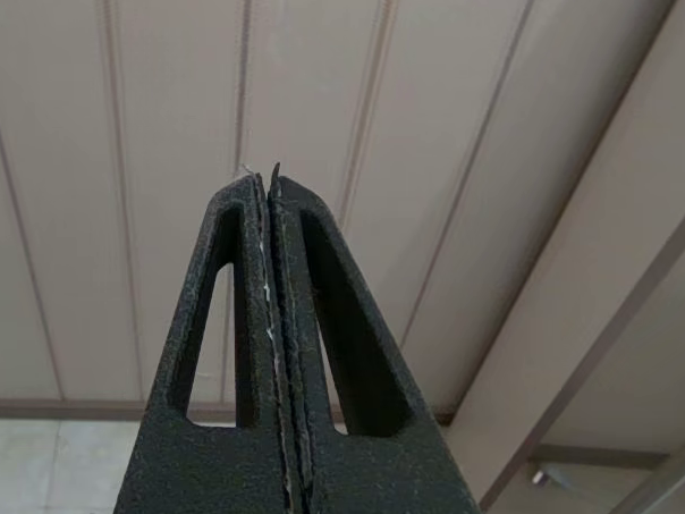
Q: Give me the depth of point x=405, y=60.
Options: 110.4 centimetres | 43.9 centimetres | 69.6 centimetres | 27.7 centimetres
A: 69.6 centimetres
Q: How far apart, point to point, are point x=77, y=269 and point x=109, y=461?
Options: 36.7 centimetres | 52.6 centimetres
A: 36.7 centimetres
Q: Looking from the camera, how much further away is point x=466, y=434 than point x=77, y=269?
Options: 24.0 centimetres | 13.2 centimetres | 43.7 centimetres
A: 24.0 centimetres
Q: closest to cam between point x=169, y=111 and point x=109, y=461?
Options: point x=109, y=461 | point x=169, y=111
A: point x=169, y=111
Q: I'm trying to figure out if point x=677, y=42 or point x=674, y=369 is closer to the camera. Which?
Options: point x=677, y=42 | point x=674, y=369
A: point x=677, y=42
